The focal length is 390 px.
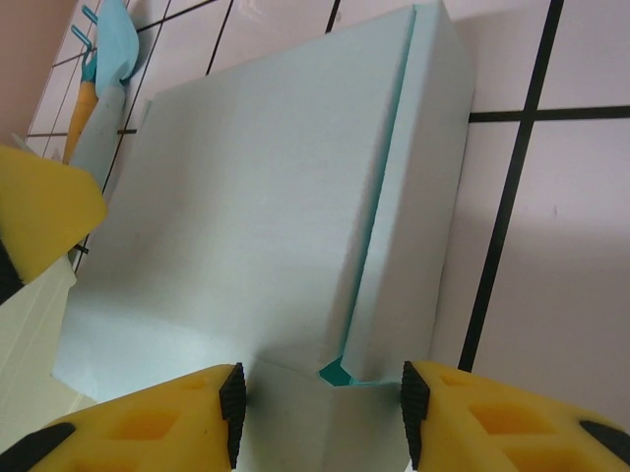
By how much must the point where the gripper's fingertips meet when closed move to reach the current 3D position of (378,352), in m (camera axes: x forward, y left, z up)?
(0.003, -0.014, 0.007)

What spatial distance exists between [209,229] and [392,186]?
63mm

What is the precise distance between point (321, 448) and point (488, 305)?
0.064 meters

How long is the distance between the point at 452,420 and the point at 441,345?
0.059m

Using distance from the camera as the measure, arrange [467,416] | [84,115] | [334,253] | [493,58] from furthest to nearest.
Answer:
[84,115] → [493,58] → [334,253] → [467,416]

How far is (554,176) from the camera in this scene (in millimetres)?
112

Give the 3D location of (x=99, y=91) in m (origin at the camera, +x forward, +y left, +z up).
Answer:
(0.348, 0.194, 0.134)

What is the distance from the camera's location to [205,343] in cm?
11.3

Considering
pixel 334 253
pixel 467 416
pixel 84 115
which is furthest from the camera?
pixel 84 115

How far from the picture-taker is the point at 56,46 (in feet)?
1.786

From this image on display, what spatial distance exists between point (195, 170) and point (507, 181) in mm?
109

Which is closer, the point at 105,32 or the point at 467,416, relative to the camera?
the point at 467,416

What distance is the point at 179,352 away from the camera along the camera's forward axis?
119 millimetres

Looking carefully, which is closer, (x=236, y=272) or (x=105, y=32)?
(x=236, y=272)

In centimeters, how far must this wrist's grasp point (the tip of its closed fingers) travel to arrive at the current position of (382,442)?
2.5

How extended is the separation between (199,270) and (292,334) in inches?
1.77

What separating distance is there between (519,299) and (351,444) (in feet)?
0.202

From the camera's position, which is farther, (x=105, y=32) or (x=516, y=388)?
(x=105, y=32)

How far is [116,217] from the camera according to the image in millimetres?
172

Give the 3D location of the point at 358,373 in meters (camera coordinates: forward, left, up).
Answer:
(0.090, -0.010, -0.031)

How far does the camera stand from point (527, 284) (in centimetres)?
11.0

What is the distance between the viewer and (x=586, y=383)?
96 mm

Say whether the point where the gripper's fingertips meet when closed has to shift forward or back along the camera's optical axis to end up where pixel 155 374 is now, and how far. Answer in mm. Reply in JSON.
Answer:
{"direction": "forward", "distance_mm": 30}

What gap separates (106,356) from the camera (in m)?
0.143

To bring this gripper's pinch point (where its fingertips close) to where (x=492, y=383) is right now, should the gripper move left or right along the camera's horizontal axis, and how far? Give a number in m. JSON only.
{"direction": "right", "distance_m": 0.033}

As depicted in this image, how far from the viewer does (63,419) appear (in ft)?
0.217

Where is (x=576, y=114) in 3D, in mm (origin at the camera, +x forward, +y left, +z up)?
(113, -77, 37)
